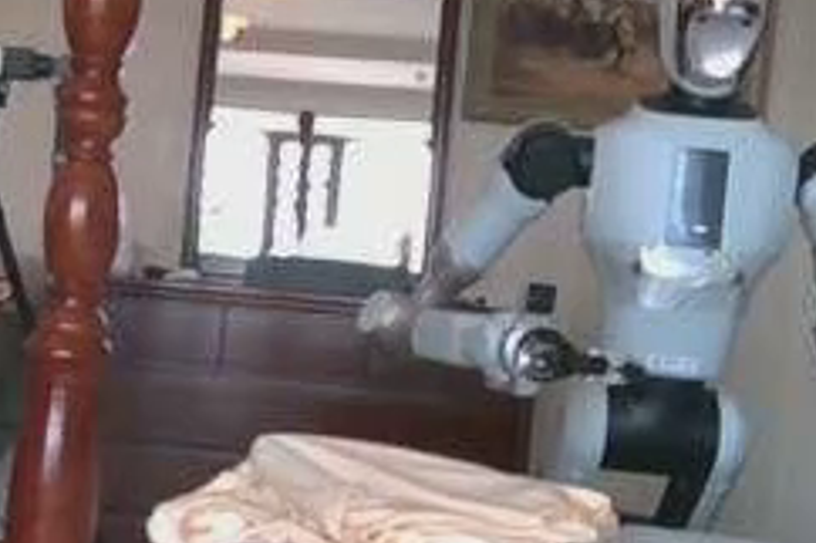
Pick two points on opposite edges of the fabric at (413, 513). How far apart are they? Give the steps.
Actual size ~ 46.1 cm
Endpoints: (196, 492), (609, 532)
Apparent size = sqrt((609 - 196)**2 + (532 - 492)**2) = 415 px
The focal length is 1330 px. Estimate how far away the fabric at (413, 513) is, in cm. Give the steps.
Distance = focal length * actual size / apparent size = 1330 * 46.1 / 415 = 147.7 cm
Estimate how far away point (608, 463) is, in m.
1.981
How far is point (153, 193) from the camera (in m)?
3.715
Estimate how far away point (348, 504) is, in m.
1.411
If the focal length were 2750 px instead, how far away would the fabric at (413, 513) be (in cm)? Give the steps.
Distance = focal length * actual size / apparent size = 2750 * 46.1 / 415 = 305.5 cm
